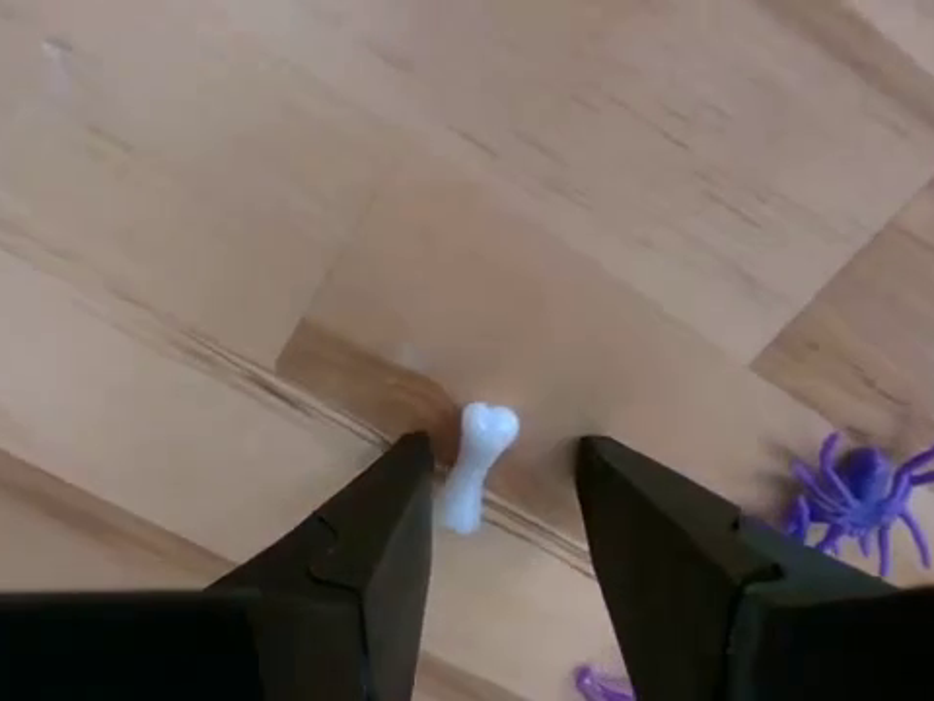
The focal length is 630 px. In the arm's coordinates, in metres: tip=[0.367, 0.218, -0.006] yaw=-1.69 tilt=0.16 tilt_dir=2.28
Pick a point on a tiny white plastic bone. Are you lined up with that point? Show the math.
Tiny white plastic bone: pixel (491, 421)
Going straight down, the gripper lands at: (517, 456)
Error right in the picture ≈ -0.005 m
Error up in the picture ≈ 0.007 m
Picture right, in the arm's axes = (cos(yaw), sin(yaw)) = (cos(-1.69), sin(-1.69)) = (-0.119, -0.993)
Picture up, in the arm's axes = (-sin(yaw), cos(yaw)) = (0.993, -0.119)
Move = error right × picture right + error up × picture up = -0.005 × (-0.119, -0.993) + 0.007 × (0.993, -0.119) = (0.008, 0.004) m
Goal = tip + move = (0.367, 0.218) + (0.008, 0.004) = (0.375, 0.222) m
Distance to move = √(0.008² + 0.004²) = 0.009 m
Lined up (within 0.02 m)? 0.009 < 0.02, so yes
